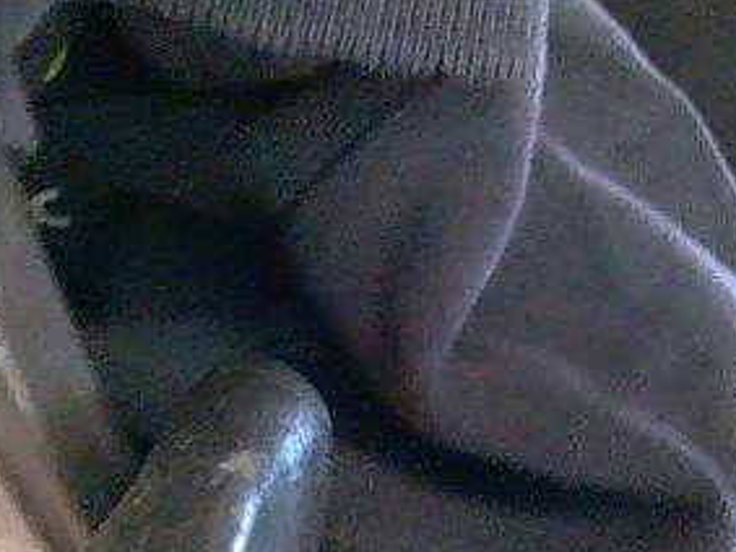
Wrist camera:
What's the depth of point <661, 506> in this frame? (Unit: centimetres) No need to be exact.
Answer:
roughly 12 centimetres
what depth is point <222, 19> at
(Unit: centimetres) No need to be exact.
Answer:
roughly 9 centimetres
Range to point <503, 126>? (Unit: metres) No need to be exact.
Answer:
roughly 0.11 metres
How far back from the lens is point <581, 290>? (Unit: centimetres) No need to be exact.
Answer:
roughly 13 centimetres
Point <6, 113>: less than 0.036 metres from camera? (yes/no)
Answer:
no
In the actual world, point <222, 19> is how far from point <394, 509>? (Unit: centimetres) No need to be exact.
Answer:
roughly 6 centimetres
